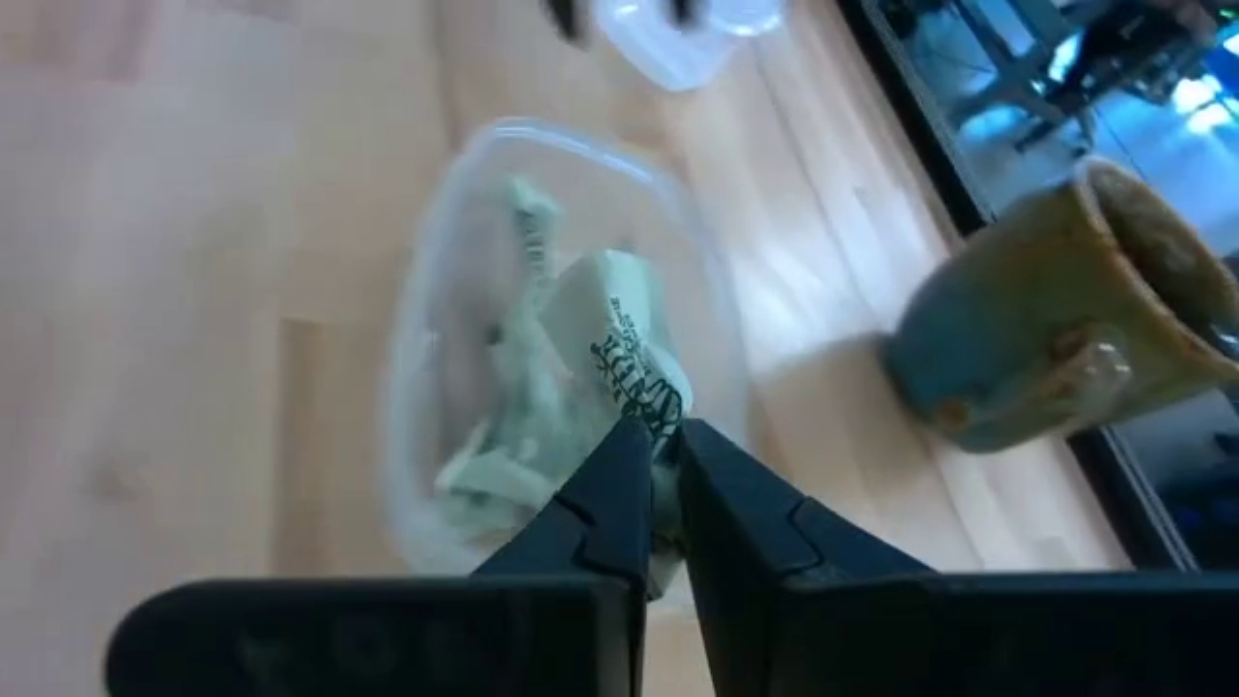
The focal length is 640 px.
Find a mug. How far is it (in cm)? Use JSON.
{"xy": [1069, 328], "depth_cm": 22.6}
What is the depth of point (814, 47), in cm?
47.1
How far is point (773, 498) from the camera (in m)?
0.075
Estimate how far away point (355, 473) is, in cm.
17.2
